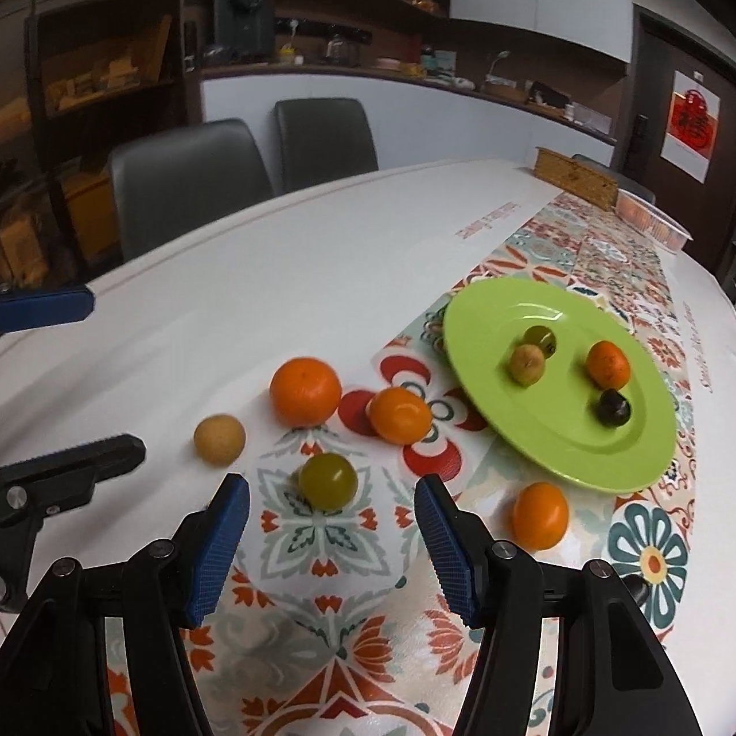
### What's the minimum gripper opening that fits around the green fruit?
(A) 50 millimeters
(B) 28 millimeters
(B) 28 millimeters

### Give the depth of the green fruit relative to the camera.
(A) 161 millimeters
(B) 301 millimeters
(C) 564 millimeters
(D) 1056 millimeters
(A) 161 millimeters

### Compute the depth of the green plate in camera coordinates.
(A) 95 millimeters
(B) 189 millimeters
(B) 189 millimeters

